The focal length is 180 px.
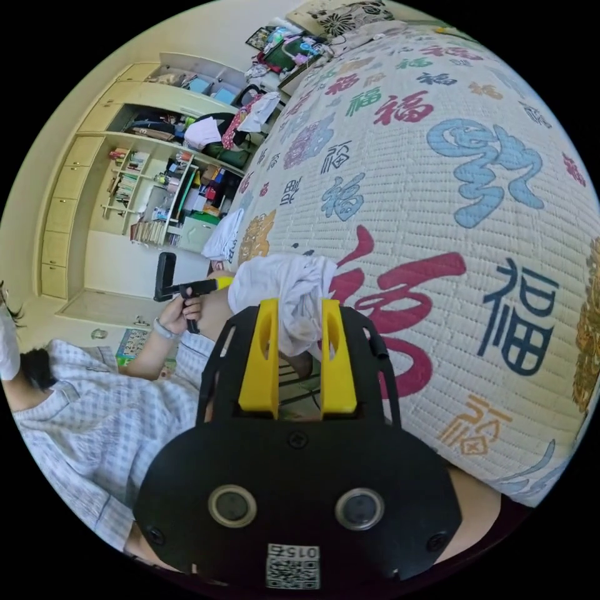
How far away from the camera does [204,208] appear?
1.61 meters

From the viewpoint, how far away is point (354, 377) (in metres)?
0.07

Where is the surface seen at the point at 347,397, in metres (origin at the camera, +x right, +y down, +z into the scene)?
(0.018, 0.036, 0.061)

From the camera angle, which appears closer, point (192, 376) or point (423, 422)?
point (423, 422)

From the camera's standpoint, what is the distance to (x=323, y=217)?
20.9 cm

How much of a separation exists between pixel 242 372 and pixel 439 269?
14.6 centimetres

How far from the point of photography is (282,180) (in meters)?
0.31

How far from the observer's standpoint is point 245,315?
0.10 meters

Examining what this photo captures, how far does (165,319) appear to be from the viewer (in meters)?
0.31

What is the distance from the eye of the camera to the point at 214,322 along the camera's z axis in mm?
351

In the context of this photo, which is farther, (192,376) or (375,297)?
(192,376)

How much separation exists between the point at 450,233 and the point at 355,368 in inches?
4.98

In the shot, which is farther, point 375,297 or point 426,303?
point 375,297

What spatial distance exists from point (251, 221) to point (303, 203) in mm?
199

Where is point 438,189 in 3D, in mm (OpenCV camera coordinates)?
(118, -99, 104)

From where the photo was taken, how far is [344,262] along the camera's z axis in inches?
7.08

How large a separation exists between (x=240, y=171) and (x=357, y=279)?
1975mm

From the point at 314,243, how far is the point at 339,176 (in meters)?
0.10

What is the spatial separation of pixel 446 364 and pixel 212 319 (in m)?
0.39

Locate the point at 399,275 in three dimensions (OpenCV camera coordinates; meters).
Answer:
(0.082, -0.025, 0.134)

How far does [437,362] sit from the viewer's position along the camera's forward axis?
101 mm

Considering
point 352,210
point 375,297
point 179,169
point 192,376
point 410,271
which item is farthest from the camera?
point 179,169

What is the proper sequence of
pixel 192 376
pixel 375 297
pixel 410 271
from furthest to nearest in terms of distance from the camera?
pixel 192 376 > pixel 375 297 > pixel 410 271
